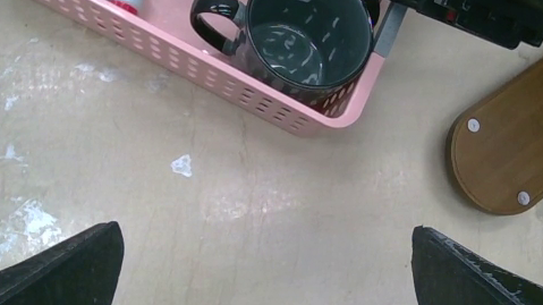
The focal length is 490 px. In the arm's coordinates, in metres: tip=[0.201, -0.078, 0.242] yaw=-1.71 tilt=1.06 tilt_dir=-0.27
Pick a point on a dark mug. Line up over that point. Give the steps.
Dark mug: at (302, 45)
Where the gripper would land: (210, 245)
Gap right in the image ≈ 0.066 m
Gap up in the image ≈ 0.158 m
Image right, in the arm's axes = (cos(yaw), sin(yaw)) = (cos(-1.71), sin(-1.71)) = (-0.139, -0.990)
Image up, in the arm's axes = (-sin(yaw), cos(yaw)) = (0.990, -0.139)
Move = gap right · image right + gap up · image up = 0.066 · (-0.139, -0.990) + 0.158 · (0.990, -0.139) = (0.147, -0.087) m
Target = tip + move = (0.201, -0.078) + (0.147, -0.087) = (0.348, -0.165) m
Distance to move = √(0.147² + (-0.087)²) = 0.171 m
Lined up to begin with (within 0.02 m)? 0.171 ≥ 0.02, so no
